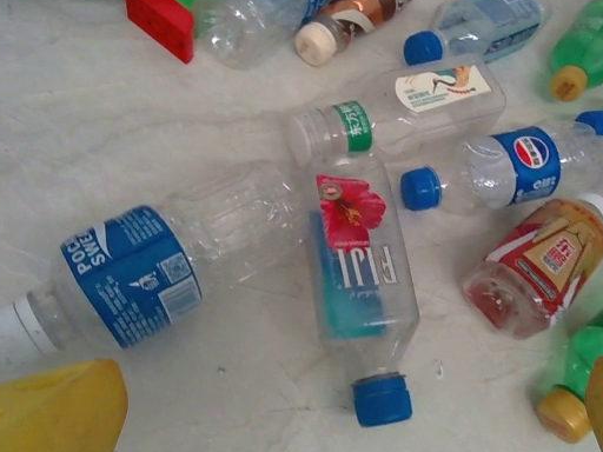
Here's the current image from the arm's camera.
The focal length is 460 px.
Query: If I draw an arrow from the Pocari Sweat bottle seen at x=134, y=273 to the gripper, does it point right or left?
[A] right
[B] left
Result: A
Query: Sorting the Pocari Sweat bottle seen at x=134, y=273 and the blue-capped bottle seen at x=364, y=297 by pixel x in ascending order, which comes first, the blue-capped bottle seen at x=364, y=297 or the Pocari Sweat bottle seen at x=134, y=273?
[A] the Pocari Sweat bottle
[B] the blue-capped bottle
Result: A
